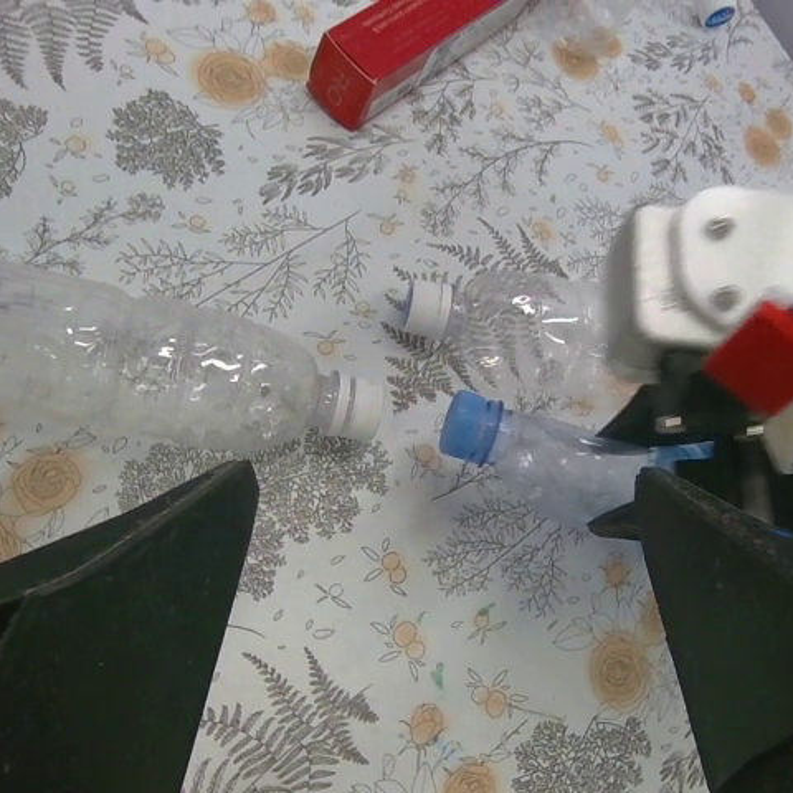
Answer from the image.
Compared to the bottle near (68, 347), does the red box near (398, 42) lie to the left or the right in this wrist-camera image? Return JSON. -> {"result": "right"}
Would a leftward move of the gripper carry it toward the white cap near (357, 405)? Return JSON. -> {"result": true}
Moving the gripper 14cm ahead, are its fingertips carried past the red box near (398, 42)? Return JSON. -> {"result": false}
